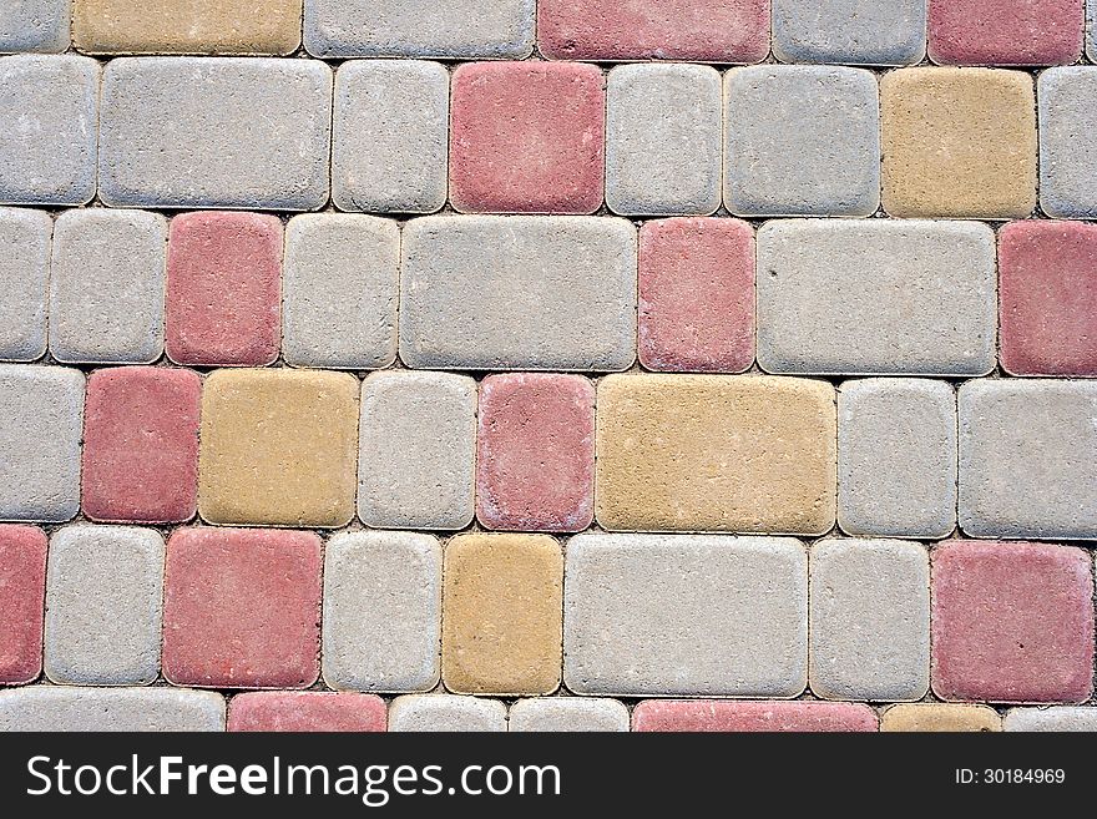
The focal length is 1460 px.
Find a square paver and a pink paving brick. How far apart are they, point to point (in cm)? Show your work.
Square paver: at (242, 608), depth ≈ 105.1 cm
Pink paving brick: at (752, 717), depth ≈ 104.7 cm
Difference across the image ≈ 37.6 cm
Depth difference = 105.1 − 104.7 = 0.4 cm
Distance = √(difference across the image² + depth difference²) = √(37.6² + 0.4²) = 37.6 cm
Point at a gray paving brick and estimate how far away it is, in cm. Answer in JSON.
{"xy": [686, 616], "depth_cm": 104.7}
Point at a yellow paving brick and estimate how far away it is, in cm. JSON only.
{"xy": [716, 454], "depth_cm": 105.4}
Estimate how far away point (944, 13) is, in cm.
107.0
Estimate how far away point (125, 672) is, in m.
1.052
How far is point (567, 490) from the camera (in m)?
1.052
